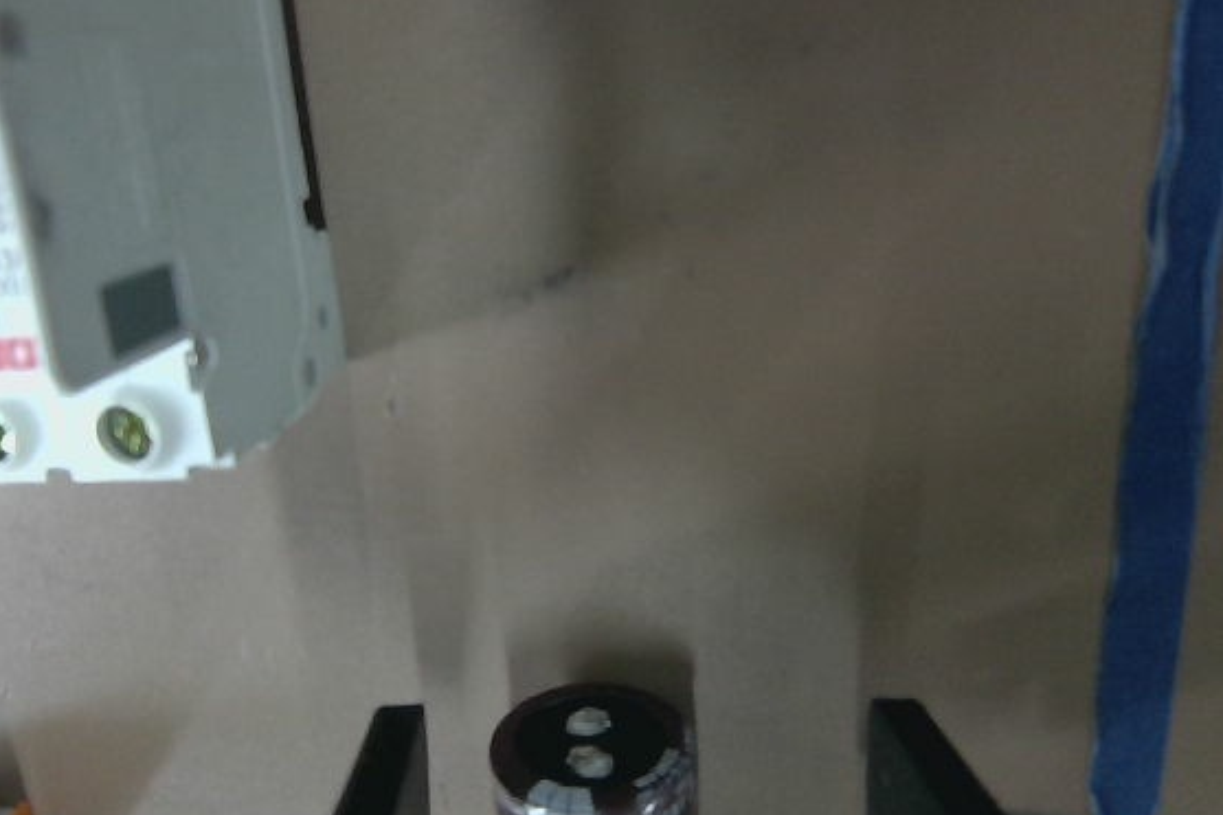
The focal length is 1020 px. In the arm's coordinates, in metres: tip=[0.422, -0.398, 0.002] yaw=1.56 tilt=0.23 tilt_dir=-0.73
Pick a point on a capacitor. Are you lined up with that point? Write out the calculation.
Capacitor: at (596, 807)
Spot straight below the gripper: (642, 750)
Error right in the image ≈ -0.004 m
Error up in the image ≈ 0.006 m, ignoring height (the point only appears below the landing spot because of the viewpoint)
Image right, in the arm's axes = (cos(yaw), sin(yaw)) = (cos(1.56), sin(1.56)) = (0.011, 1.000)
Image up, in the arm's axes = (-sin(yaw), cos(yaw)) = (-1.000, 0.011)
Move = error right · image right + error up · image up = -0.004 · (0.011, 1.000) + 0.006 · (-1.000, 0.011) = (-0.006, -0.004) m
Target = tip + move = (0.422, -0.398) + (-0.006, -0.004) = (0.416, -0.402) m
Length of the move = √((-0.006)² + (-0.004)²) = 0.007 m
Lined up (within 0.02 m)? 0.007 < 0.02, so yes
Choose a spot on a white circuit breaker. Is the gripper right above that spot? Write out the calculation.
White circuit breaker: at (99, 163)
Spot straight below the gripper: (642, 750)
Error right in the image ≈ -0.048 m
Error up in the image ≈ 0.094 m
Image right, in the arm's axes = (cos(yaw), sin(yaw)) = (cos(1.56), sin(1.56)) = (0.011, 1.000)
Image up, in the arm's axes = (-sin(yaw), cos(yaw)) = (-1.000, 0.011)
Move = error right · image right + error up · image up = -0.048 · (0.011, 1.000) + 0.094 · (-1.000, 0.011) = (-0.095, -0.047) m
Target = tip + move = (0.422, -0.398) + (-0.095, -0.047) = (0.327, -0.445) m
Length of the move = √((-0.095)² + (-0.047)²) = 0.106 m
Lined up (within 0.02 m)? 0.106 ≥ 0.02, so no
